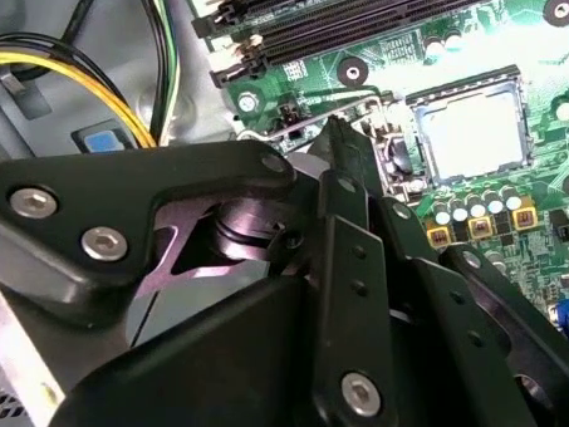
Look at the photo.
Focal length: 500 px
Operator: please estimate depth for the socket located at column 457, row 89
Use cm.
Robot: 18.2cm
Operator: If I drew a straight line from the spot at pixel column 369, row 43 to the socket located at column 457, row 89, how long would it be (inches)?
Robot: 1.5in
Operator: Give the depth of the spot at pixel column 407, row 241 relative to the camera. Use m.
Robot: 0.115m
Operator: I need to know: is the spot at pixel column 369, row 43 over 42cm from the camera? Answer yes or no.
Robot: No
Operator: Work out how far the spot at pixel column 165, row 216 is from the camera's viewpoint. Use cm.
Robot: 9.3cm
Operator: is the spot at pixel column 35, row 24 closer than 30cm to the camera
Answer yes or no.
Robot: Yes
